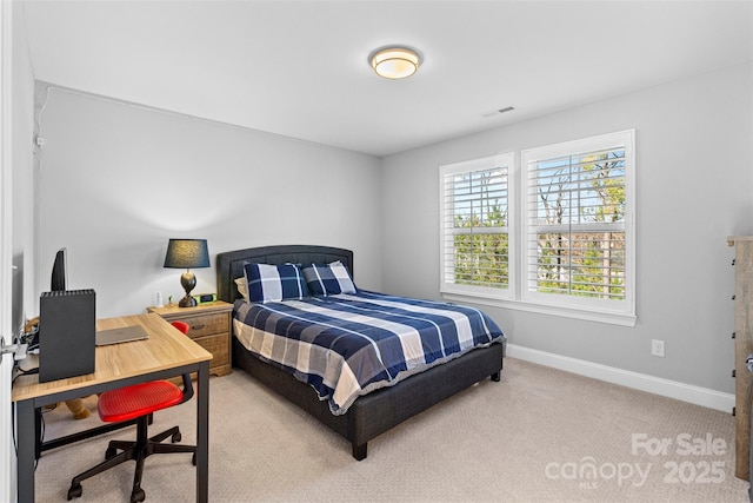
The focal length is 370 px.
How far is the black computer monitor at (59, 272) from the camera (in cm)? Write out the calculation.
Endpoints: (59, 249), (59, 291)
Physical span ≈ 18.5 cm
Apparent span = 291 - 249 = 42 px
Depth = focal length · physical span / apparent span = 370 · 18.5 / 42 = 163.0 cm
